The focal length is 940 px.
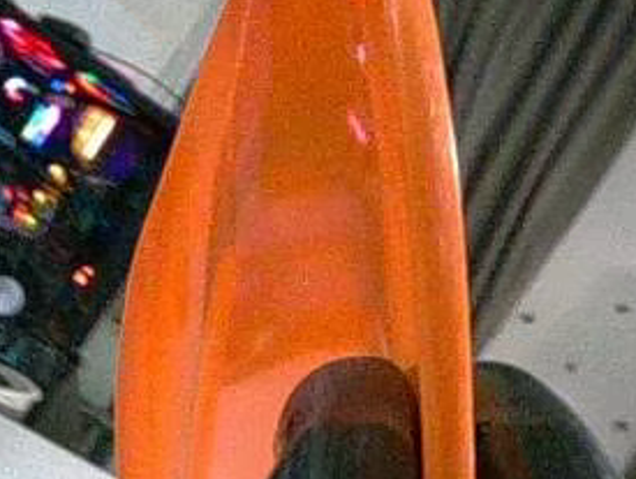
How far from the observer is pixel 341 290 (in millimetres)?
145

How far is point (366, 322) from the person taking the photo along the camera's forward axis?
137 millimetres

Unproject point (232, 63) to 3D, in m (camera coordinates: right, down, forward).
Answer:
(-0.017, -0.034, 0.190)

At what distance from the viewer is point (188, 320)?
0.192m

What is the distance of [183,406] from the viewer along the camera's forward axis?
0.186m

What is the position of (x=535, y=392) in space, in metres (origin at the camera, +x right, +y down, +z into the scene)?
(0.019, 0.013, 0.079)

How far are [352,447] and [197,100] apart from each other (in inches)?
5.74

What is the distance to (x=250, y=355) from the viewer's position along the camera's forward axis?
16.6cm

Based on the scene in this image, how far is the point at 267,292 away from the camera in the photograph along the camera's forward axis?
16.5cm

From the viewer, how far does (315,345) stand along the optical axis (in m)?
0.151

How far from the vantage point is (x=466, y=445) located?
0.069 meters

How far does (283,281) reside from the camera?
161 millimetres

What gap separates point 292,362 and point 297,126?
0.133 feet

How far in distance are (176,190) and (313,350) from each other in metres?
0.072

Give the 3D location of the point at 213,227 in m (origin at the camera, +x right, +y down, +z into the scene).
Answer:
(-0.020, -0.002, 0.188)
